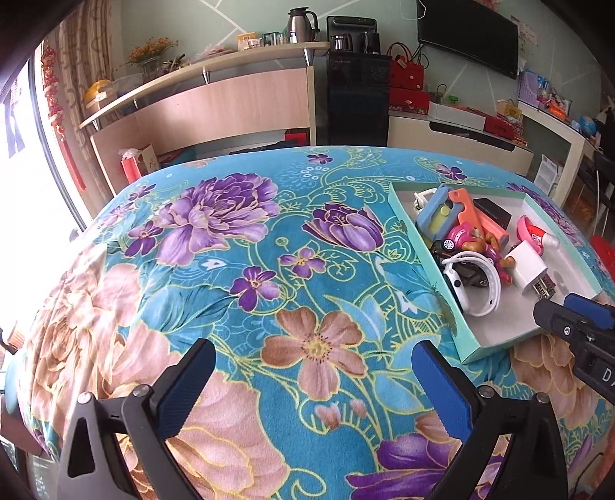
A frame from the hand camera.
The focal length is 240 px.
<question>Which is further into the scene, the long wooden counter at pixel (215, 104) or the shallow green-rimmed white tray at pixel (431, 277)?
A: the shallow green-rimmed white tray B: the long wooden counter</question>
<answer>B</answer>
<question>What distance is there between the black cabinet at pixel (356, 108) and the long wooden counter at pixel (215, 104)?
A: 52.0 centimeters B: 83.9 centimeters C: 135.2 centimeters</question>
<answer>B</answer>
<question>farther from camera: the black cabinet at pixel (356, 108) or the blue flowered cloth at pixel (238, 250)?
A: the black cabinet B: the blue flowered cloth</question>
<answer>A</answer>
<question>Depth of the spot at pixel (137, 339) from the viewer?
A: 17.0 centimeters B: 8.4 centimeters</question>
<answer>A</answer>
